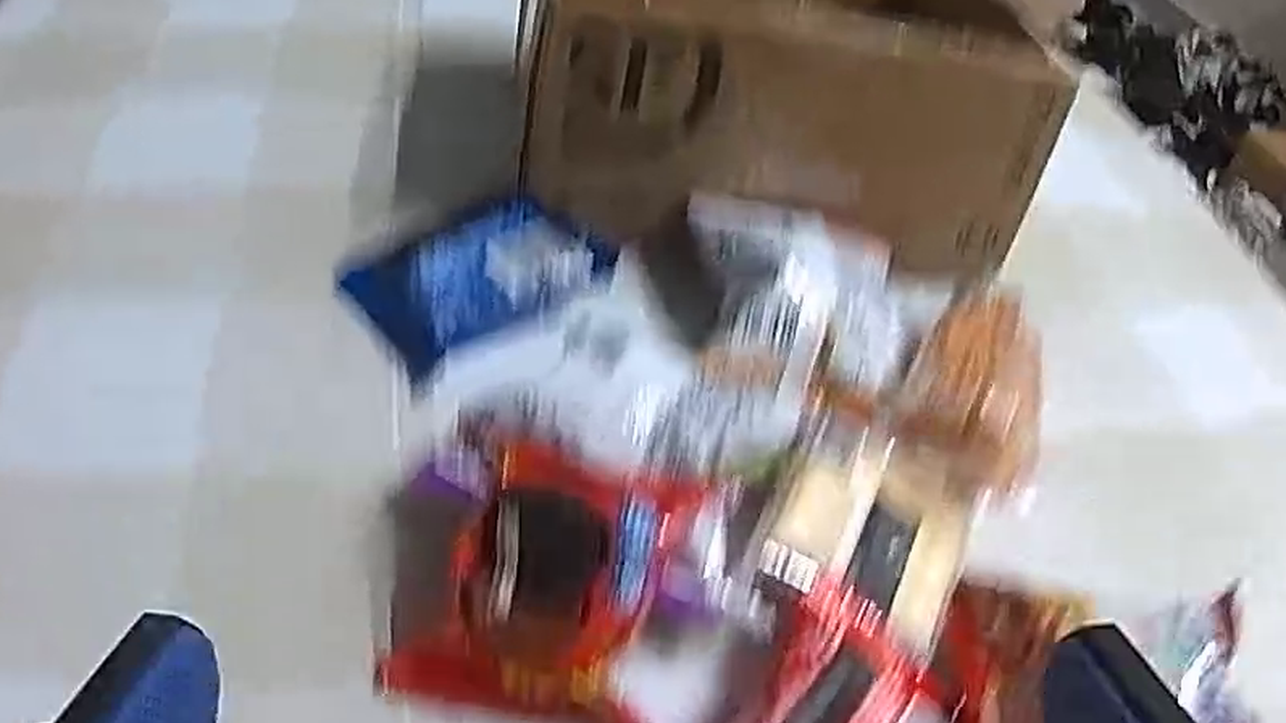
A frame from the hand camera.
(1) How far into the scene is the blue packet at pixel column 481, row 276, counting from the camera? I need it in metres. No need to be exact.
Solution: The camera is 0.35 metres from the blue packet at pixel column 481, row 276.
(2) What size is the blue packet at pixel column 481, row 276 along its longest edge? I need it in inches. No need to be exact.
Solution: It measures roughly 3 inches.
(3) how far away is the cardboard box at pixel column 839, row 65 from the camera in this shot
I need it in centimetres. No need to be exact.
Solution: It's about 35 centimetres away.
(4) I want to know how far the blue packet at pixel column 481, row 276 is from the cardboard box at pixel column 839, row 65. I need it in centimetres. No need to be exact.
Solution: Around 15 centimetres.
